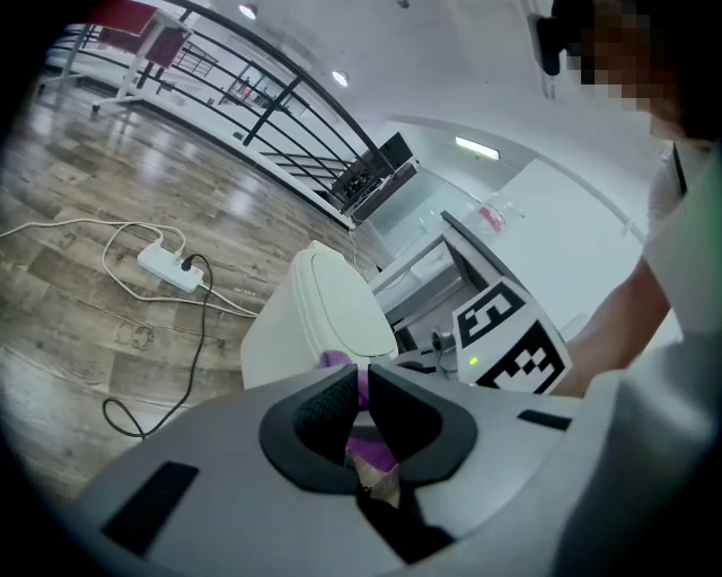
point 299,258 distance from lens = 313 mm
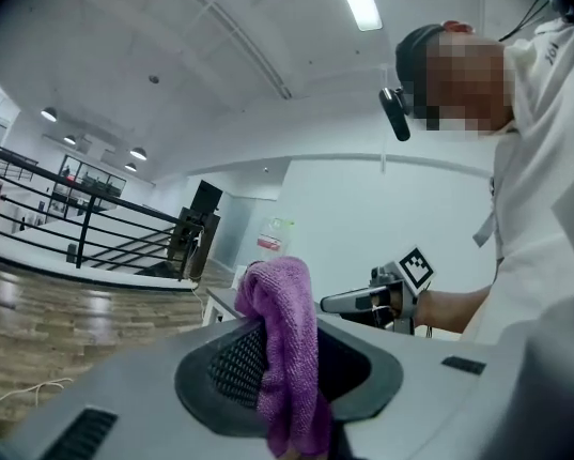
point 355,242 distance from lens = 1214 mm
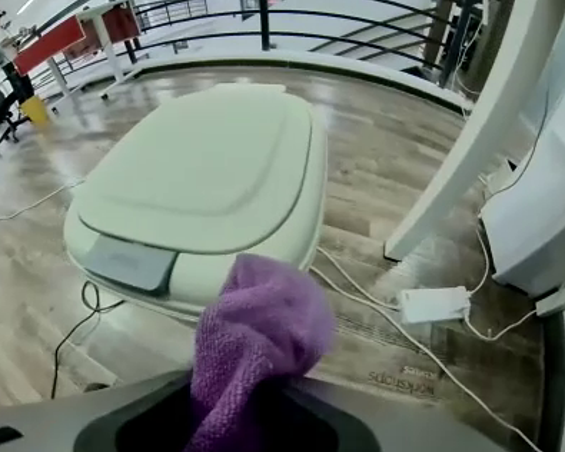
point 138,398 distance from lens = 52 mm
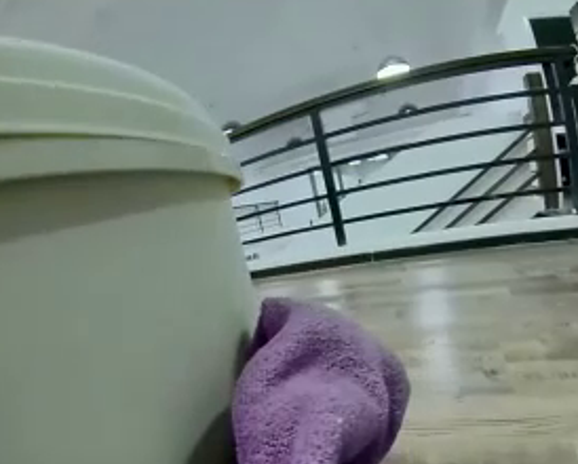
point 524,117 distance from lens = 2553 mm
